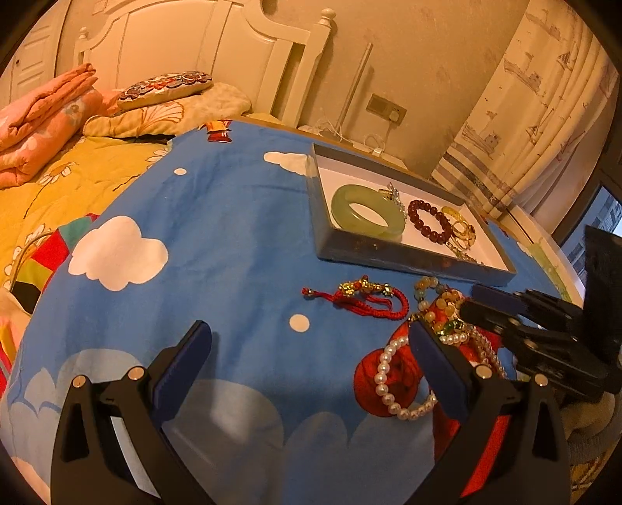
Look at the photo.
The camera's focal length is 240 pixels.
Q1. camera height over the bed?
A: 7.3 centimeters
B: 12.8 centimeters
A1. B

